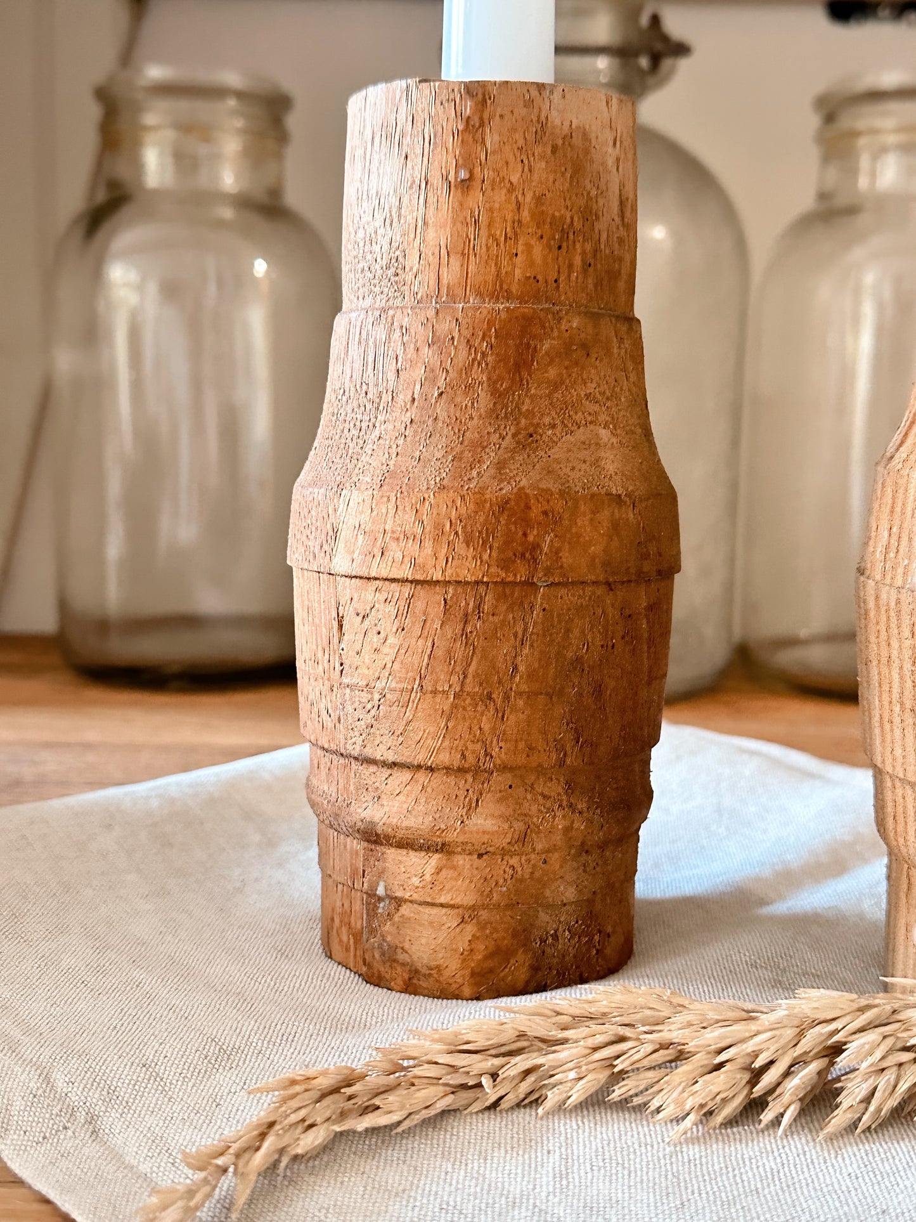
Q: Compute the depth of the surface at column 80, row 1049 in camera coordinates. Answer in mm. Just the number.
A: 418
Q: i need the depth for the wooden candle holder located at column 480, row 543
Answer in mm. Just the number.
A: 429
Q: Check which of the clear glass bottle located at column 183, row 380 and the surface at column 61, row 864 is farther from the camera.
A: clear glass bottle located at column 183, row 380
